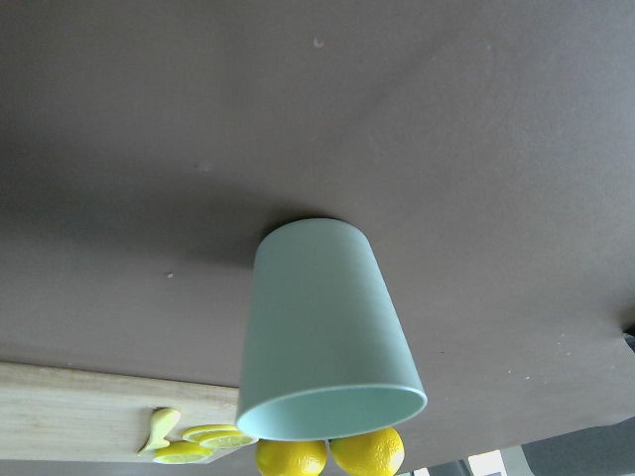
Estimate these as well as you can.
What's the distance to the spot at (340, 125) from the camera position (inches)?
Its depth is about 6.7 inches.

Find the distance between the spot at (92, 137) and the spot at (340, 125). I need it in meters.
roughly 0.089 meters

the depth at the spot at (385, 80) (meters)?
About 0.156 meters from the camera.

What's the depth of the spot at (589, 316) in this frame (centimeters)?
Depth: 34.6 centimeters.

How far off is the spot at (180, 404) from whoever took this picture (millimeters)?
Roughly 374 millimeters from the viewpoint.

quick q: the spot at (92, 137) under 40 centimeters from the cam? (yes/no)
yes

